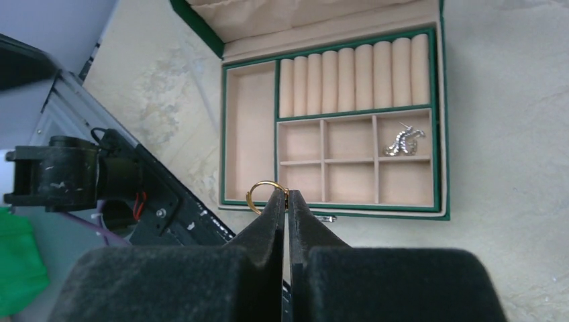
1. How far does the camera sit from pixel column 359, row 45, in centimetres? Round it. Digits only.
27
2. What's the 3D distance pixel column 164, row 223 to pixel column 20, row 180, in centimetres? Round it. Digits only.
17
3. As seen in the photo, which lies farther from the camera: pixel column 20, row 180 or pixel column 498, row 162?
pixel column 20, row 180
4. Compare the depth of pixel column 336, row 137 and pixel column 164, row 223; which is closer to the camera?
pixel column 336, row 137
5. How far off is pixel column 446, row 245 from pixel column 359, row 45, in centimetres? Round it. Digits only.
21
